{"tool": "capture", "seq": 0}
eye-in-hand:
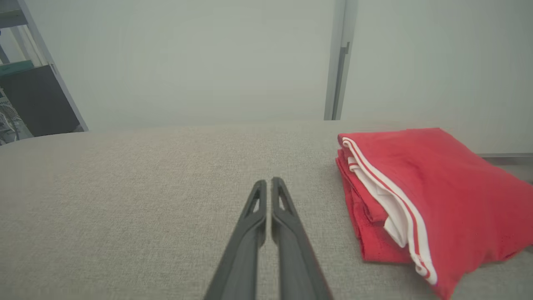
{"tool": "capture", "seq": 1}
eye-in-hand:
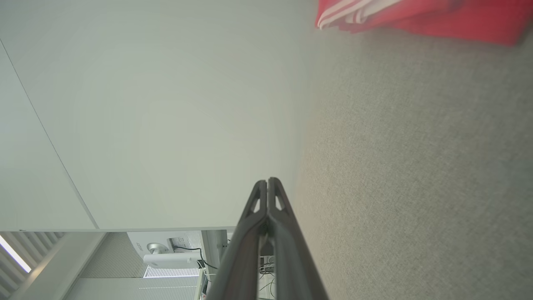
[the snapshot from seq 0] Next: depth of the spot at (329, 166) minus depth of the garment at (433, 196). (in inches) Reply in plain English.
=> Depth difference is 4 in.
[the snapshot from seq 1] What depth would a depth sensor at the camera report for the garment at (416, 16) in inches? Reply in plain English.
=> Looks like 5 in.
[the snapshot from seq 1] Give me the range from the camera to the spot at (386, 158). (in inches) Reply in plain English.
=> Roughly 7 in.
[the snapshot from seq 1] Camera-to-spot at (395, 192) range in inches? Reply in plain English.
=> Approximately 7 in.
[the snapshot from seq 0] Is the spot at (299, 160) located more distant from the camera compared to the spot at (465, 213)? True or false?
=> true
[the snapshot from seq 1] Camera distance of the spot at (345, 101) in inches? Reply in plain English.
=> Depth: 10 in.
